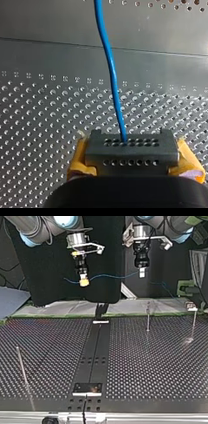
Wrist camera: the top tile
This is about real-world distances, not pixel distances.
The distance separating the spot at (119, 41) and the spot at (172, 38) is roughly 85 millimeters.
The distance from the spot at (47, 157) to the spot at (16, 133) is 68 millimeters.
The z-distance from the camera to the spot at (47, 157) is 489 millimeters.
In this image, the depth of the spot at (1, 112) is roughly 471 millimeters.
